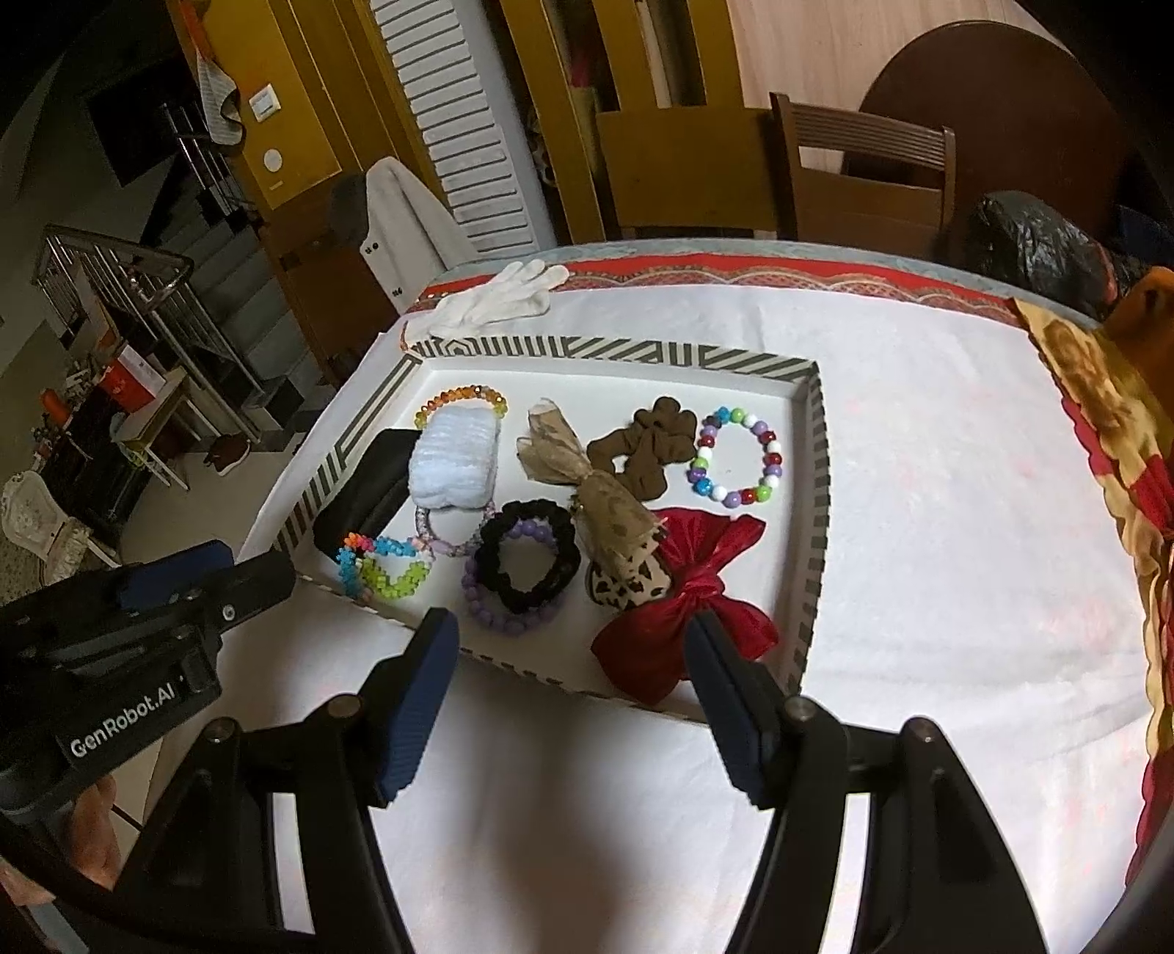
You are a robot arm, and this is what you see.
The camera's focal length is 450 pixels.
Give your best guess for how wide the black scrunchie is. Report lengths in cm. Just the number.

6.2

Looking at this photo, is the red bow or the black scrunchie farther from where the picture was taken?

black scrunchie

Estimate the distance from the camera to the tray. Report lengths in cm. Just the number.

33.3

